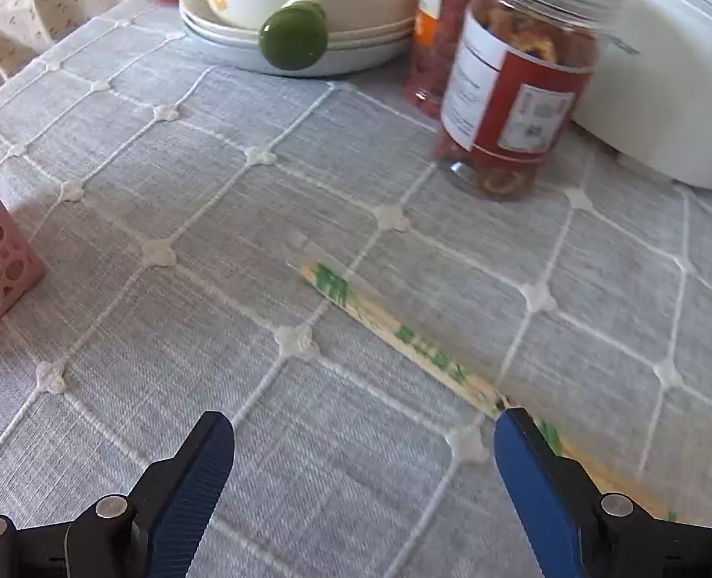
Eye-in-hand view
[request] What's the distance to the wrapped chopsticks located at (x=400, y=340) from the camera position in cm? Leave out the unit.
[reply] 16
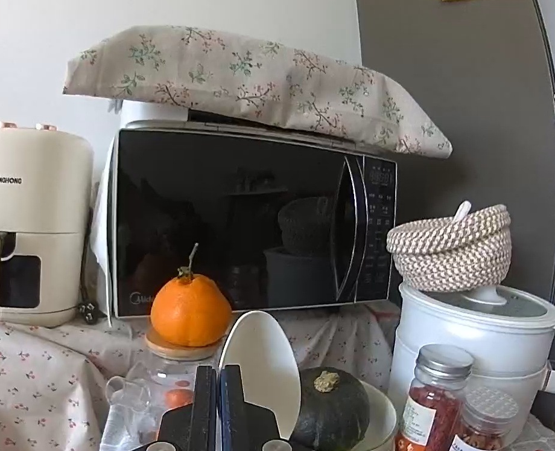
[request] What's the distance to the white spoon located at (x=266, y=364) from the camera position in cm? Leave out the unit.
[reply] 18
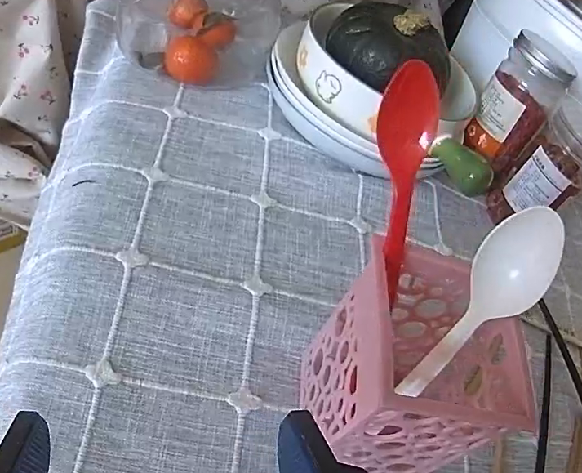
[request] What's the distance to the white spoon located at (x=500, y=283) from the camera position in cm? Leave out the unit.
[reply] 21
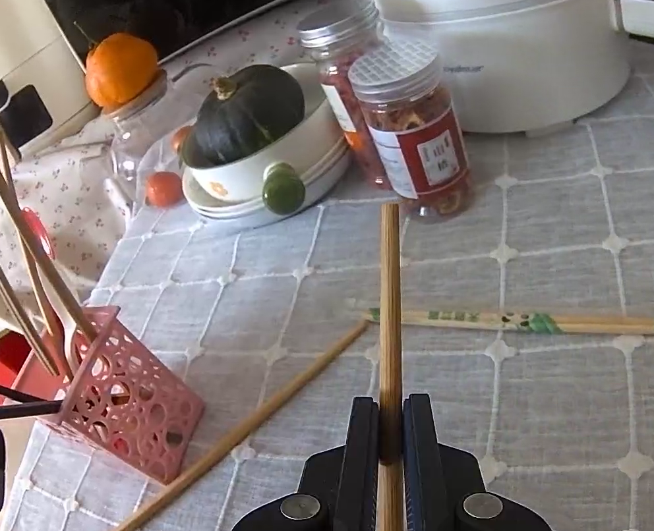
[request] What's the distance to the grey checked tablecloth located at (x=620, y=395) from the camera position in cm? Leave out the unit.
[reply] 20
